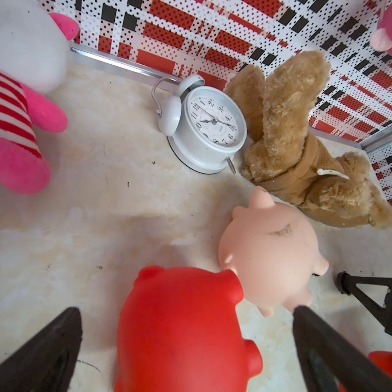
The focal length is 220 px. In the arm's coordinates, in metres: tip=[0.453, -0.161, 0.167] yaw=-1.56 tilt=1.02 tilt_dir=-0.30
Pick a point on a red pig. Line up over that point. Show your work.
Red pig: pixel (181, 332)
Going straight down, the gripper lands at: (136, 317)
Error right in the picture ≈ 0.026 m
Error up in the picture ≈ -0.008 m
Picture right, in the arm's axes = (cos(yaw), sin(yaw)) = (cos(-1.56), sin(-1.56)) = (0.011, -1.000)
Picture up, in the arm's axes = (-sin(yaw), cos(yaw)) = (1.000, 0.011)
Move = error right × picture right + error up × picture up = 0.026 × (0.011, -1.000) + (-0.008) × (1.000, 0.011) = (-0.008, -0.026) m
Goal = tip + move = (0.453, -0.161) + (-0.008, -0.026) = (0.445, -0.187) m
Length of the move = √((-0.008)² + (-0.026)²) = 0.027 m
Lined up before moving (within 0.02 m)? 0.027 ≥ 0.02, so no
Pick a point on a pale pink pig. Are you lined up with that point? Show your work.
Pale pink pig: pixel (273, 253)
Going straight down, the gripper lands at: (136, 317)
Error right in the picture ≈ 0.134 m
Error up in the picture ≈ 0.054 m
Picture right, in the arm's axes = (cos(yaw), sin(yaw)) = (cos(-1.56), sin(-1.56)) = (0.011, -1.000)
Picture up, in the arm's axes = (-sin(yaw), cos(yaw)) = (1.000, 0.011)
Move = error right × picture right + error up × picture up = 0.134 × (0.011, -1.000) + 0.054 × (1.000, 0.011) = (0.055, -0.133) m
Goal = tip + move = (0.453, -0.161) + (0.055, -0.133) = (0.508, -0.294) m
Length of the move = √(0.055² + (-0.133)²) = 0.144 m
Lined up (within 0.02 m)? 0.144 ≥ 0.02, so no
